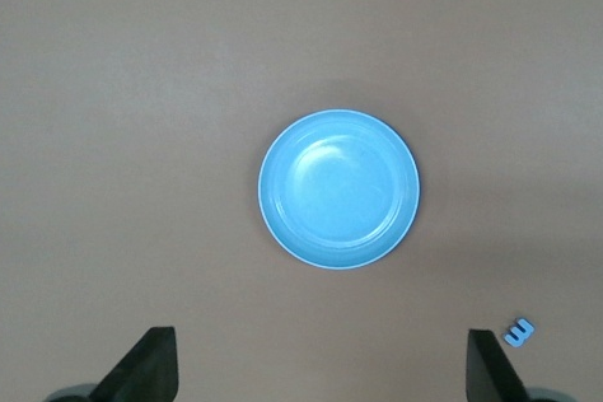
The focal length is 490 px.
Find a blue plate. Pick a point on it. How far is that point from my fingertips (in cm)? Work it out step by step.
Where the fingertips would meet: pixel (321, 357), depth ≈ 16.4 cm
Blue plate: pixel (339, 181), depth ≈ 63.3 cm
Forward = object depth - fingertip depth = 63.3 - 16.4 = 46.9 cm
Right of the fingertips ≈ -0.7 cm
Down from the fingertips ≈ -4.9 cm
Total distance = √(forward² + right² + down²) = √(46.9² + (-0.7)² + (-4.9)²) = 47.2 cm
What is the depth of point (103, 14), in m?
0.62
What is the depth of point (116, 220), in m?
0.64
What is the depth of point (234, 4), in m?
0.62
